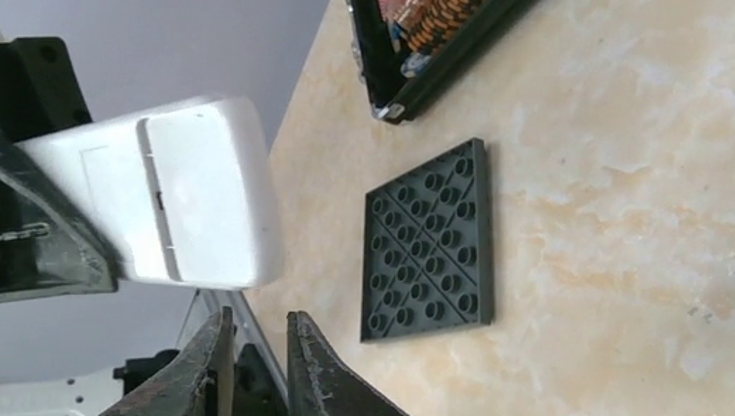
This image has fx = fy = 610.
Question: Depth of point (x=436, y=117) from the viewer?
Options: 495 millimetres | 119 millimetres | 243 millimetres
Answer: 495 millimetres

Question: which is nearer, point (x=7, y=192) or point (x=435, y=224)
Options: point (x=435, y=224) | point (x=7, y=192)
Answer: point (x=7, y=192)

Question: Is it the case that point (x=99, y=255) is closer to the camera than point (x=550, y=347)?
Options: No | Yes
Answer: Yes

